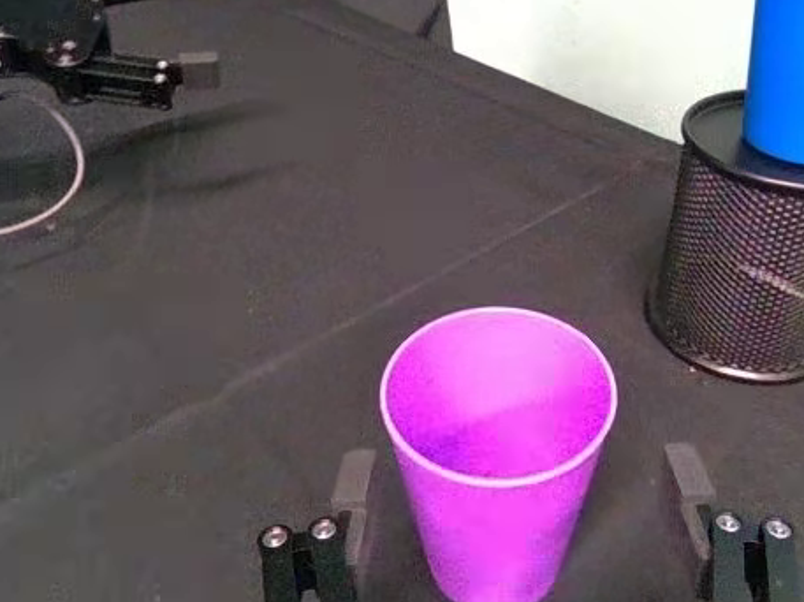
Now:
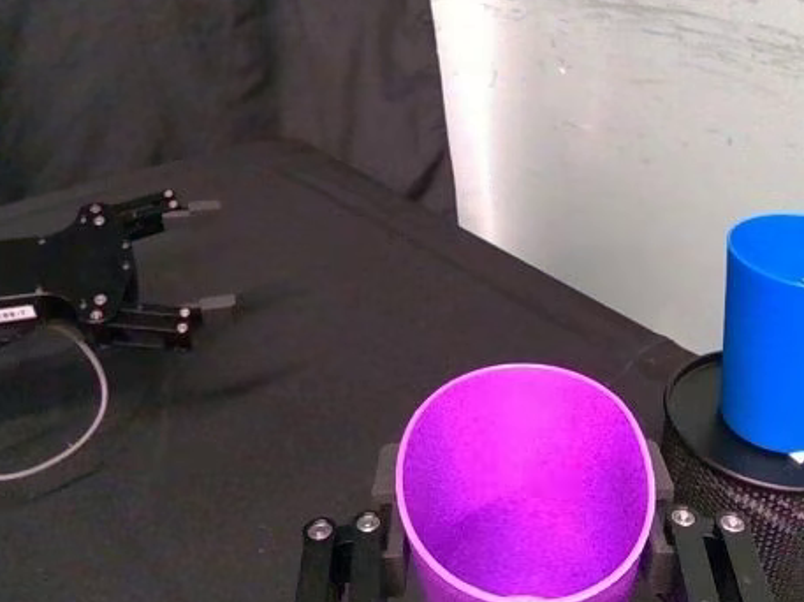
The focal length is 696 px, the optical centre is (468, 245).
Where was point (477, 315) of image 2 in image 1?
[477, 123]
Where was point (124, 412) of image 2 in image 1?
[105, 202]
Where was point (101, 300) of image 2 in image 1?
[69, 45]
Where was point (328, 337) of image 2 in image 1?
[320, 140]
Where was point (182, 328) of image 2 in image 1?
[159, 78]
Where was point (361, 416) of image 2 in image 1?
[355, 204]
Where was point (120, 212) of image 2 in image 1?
out of view
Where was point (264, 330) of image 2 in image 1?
[253, 134]
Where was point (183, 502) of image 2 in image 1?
[168, 273]
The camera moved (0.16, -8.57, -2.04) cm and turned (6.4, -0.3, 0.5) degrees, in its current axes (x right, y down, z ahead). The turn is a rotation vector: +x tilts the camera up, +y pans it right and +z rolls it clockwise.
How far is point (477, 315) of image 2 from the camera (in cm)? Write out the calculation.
In image 1: (477, 123)
Lens distortion: small
With the camera's turn undone = (477, 123) rotated by (-6.4, 0.3, -0.5) degrees = (480, 202)
Disparity in y = 202 - 315 = -113 px
Pixels from centre = 202 - 245 = -43 px
Depth = (focal length * move down - pixels from centre * move ahead) / disparity = (696 * (-8.57) - (-43) * (-2.04)) / (-113) = (-5964.72 - 87.72) / (-113) = -6052.44 / (-113) = 53.6 cm
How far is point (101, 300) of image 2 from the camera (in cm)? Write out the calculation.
In image 1: (69, 45)
Lens distortion: small
With the camera's turn undone = (69, 45) rotated by (-6.4, 0.3, -0.5) degrees = (82, 131)
Disparity in y = 131 - 300 = -169 px
Pixels from centre = 131 - 245 = -114 px
Depth = (focal length * move down - pixels from centre * move ahead) / disparity = (696 * (-8.57) - (-114) * (-2.04)) / (-169) = (-5964.72 - 232.56) / (-169) = -6197.28 / (-169) = 36.7 cm
